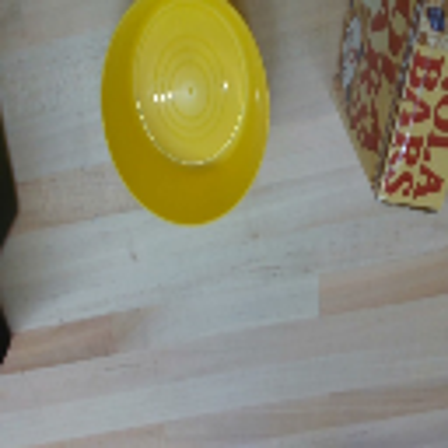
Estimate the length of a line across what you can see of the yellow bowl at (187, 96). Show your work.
Physical size ~ 12.1 cm
Edges: (103, 112), (267, 112)
Size in the image = 267 - 103 = 164 px
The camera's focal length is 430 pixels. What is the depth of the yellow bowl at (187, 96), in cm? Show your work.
Distance = focal length * physical size / size in the image = 430 * 12.1 / 164 = 31.7 cm
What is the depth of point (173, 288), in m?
0.397
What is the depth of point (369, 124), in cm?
25.7
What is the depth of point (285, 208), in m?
0.369
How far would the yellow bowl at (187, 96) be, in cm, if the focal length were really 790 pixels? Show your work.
Distance = focal length * physical size / size in the image = 790 * 12.1 / 164 = 58.3 cm
